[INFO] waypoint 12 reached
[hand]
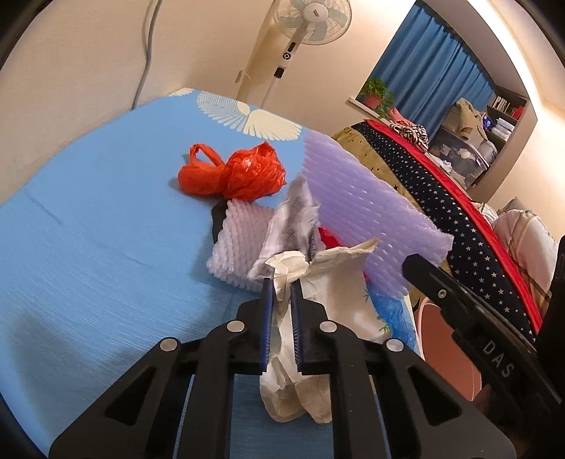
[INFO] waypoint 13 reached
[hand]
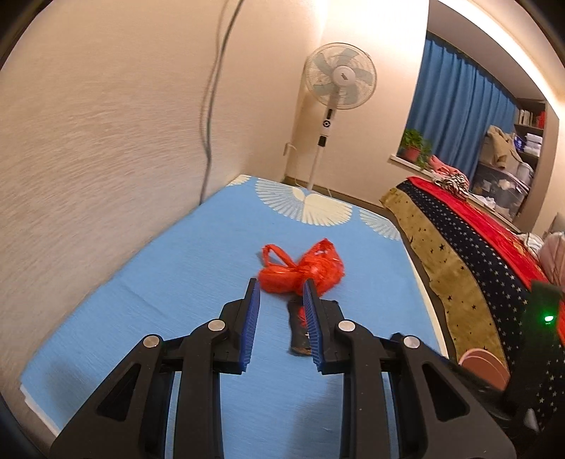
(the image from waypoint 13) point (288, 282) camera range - 10.3 in
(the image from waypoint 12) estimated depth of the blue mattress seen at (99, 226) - 5.2 in
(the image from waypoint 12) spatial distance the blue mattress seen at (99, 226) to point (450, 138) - 110.8 in
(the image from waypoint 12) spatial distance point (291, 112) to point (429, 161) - 42.2 in
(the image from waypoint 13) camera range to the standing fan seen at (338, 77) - 38.2 in
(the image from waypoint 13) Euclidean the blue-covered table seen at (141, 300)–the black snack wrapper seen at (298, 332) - 7.3 in
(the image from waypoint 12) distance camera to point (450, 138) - 69.1 in
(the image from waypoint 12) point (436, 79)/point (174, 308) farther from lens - point (436, 79)
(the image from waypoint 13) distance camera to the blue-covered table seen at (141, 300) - 7.9 in
